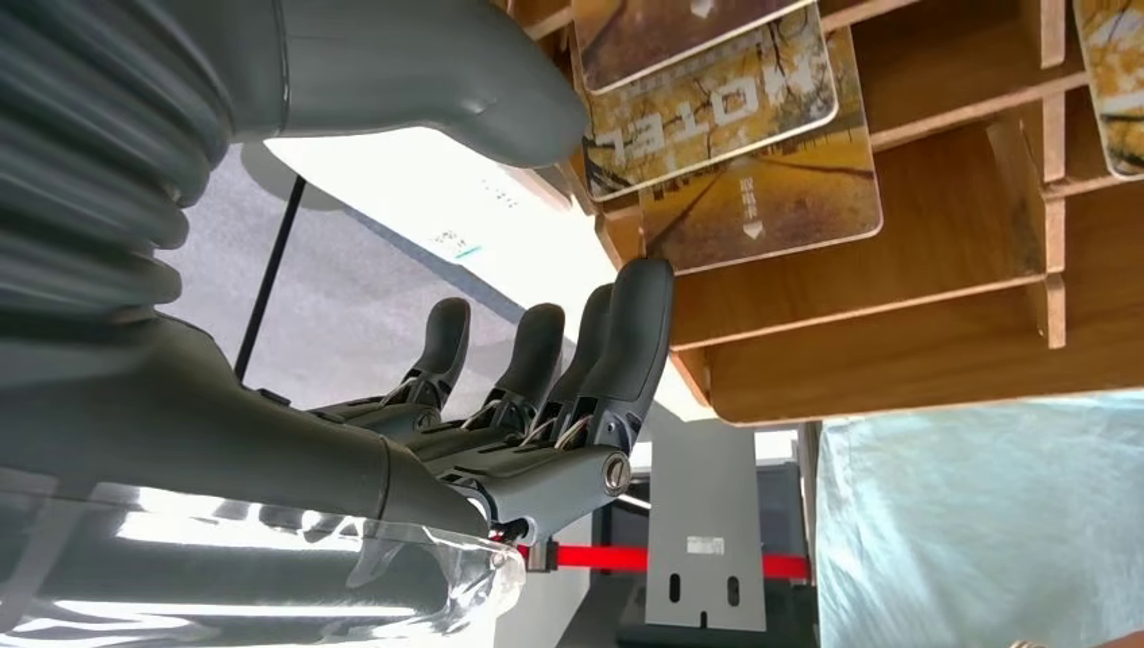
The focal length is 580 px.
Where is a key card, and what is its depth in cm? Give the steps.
Location: (729, 96)
Edge pixels: (586, 155), (827, 59)
Size in pixels = √((827 − 586)² + (155 − 59)²) = 259 px
Real size ≈ 5.4 cm
Depth = focal length × real size ÷ size in pixels = 580 × 5.4 ÷ 259 = 12.1 cm
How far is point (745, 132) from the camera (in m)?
0.122
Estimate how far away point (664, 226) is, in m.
0.151
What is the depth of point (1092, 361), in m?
0.151
